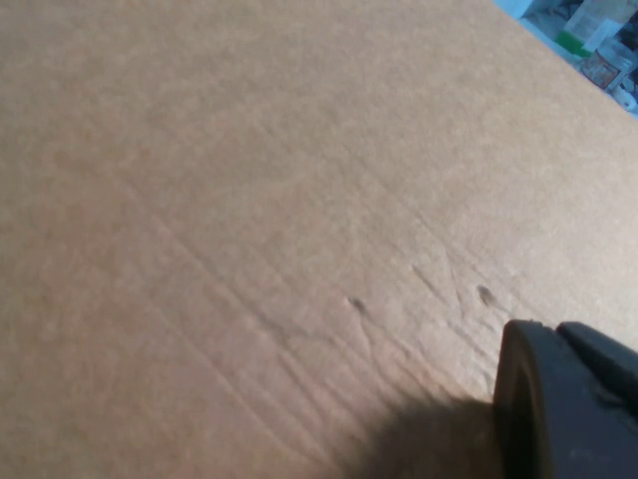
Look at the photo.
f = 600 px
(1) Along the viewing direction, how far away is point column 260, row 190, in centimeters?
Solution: Approximately 13.1 centimeters.
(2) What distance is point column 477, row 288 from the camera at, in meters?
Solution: The camera is 0.140 meters from point column 477, row 288.
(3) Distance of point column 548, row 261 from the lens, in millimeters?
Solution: Depth: 158 millimeters.
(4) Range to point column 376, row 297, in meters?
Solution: The camera is 0.126 meters from point column 376, row 297.
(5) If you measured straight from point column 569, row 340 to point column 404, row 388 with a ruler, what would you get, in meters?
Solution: Best guess: 0.031 meters.
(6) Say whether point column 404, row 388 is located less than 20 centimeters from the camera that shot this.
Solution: Yep.
